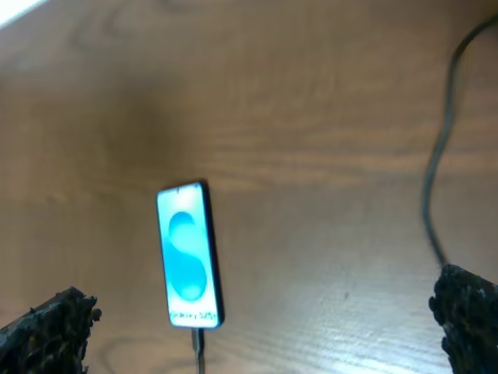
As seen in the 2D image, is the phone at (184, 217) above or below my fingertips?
above
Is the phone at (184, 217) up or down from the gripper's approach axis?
down
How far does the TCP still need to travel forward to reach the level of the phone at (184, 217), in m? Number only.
0.273
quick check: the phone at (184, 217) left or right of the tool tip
left
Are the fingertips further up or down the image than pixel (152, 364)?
up
